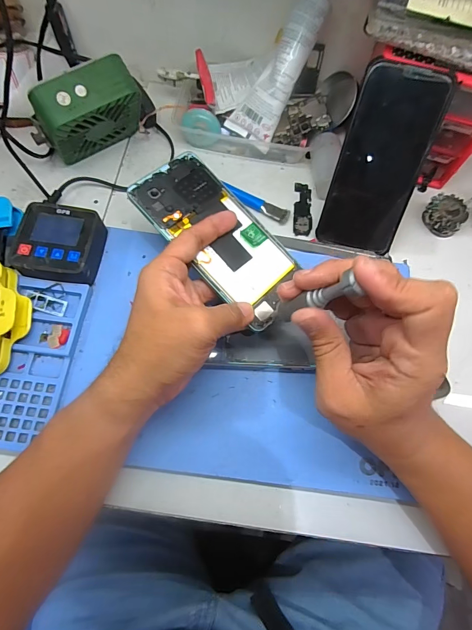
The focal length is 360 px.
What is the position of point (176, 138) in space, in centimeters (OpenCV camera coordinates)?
(-7.0, -20.9, 42.3)

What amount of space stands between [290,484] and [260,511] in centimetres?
3.4

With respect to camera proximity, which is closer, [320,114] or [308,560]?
[320,114]

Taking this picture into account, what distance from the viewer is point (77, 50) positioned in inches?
16.90

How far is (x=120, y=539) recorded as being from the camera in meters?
0.444

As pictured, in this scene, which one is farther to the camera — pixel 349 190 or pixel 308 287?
pixel 349 190

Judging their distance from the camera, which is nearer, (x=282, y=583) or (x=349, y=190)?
(x=349, y=190)

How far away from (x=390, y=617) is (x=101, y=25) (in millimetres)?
754

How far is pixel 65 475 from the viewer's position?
0.784 feet

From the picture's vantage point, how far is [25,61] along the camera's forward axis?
389mm

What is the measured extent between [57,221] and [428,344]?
32.2cm

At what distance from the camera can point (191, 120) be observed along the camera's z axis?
40.1 cm

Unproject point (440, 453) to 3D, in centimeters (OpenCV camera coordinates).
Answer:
(13.6, 9.2, 23.7)

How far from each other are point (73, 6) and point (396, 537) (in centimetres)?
62.2

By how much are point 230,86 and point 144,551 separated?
57.2 centimetres

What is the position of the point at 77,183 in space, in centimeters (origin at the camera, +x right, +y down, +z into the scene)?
(-17.5, -14.5, 39.4)

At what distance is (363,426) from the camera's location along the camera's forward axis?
0.730 feet

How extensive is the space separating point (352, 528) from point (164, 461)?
163mm

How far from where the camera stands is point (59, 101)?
12.60 inches

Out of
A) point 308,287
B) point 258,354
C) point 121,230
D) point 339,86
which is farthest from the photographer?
point 339,86

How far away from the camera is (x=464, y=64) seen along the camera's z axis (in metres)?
0.306

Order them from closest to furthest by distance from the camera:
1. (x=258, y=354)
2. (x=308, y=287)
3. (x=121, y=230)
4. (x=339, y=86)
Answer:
(x=308, y=287)
(x=258, y=354)
(x=121, y=230)
(x=339, y=86)

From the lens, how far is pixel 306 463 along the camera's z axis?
298 mm
